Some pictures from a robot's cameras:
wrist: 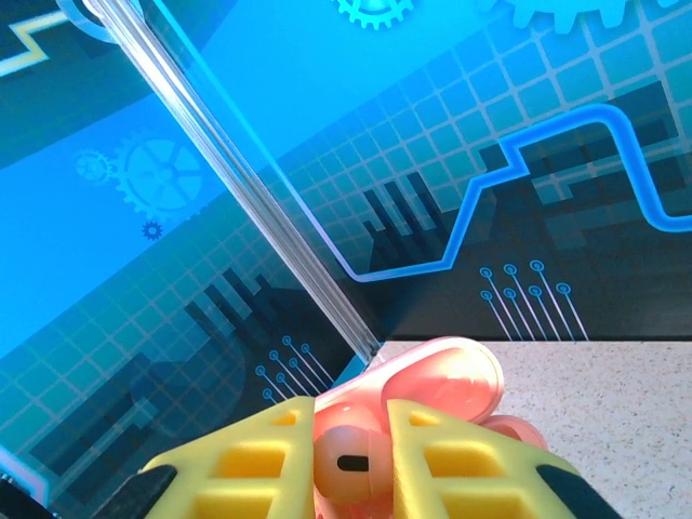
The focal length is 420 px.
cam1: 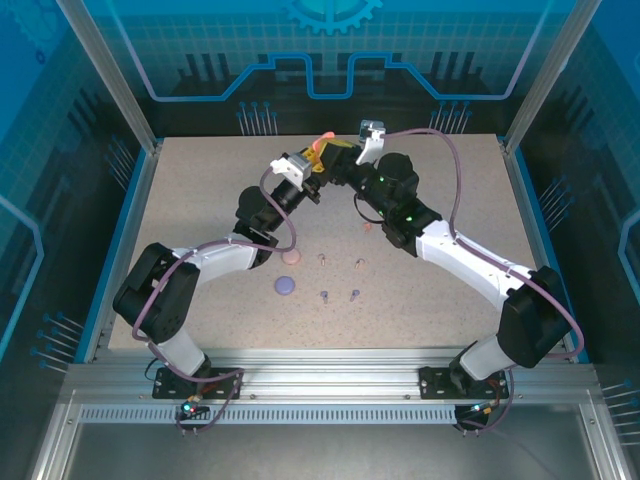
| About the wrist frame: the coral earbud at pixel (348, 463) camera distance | 8.1 cm |
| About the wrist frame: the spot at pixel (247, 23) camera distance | 55.4 cm |
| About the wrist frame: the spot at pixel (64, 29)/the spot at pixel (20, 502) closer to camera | the spot at pixel (20, 502) |
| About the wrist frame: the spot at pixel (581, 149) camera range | 41.6 cm |
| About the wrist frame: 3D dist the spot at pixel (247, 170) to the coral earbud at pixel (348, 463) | 71.9 cm |
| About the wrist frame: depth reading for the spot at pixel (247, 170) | 74.7 cm |
